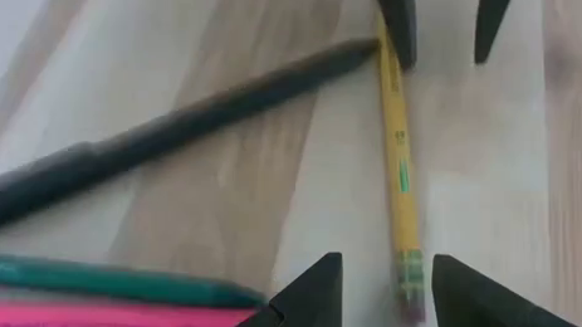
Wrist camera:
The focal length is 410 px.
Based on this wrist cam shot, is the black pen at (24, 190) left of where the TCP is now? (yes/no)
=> Yes.
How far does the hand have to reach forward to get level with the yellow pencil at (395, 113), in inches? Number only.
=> 2.0
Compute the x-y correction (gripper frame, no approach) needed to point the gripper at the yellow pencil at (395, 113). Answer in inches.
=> right: 0.2, up: 1.3
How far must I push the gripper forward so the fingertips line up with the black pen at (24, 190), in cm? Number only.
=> 1.0
